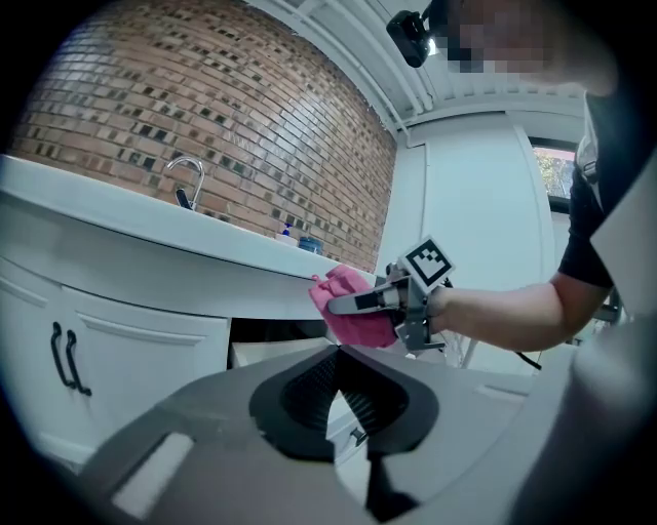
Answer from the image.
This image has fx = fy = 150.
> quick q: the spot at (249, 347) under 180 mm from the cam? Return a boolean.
False
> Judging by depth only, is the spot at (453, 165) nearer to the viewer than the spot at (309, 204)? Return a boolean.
False
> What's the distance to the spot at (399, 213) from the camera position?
1352 mm
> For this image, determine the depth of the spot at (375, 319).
218 mm
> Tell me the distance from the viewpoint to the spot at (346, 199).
1040 mm
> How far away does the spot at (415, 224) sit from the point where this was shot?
1238 mm
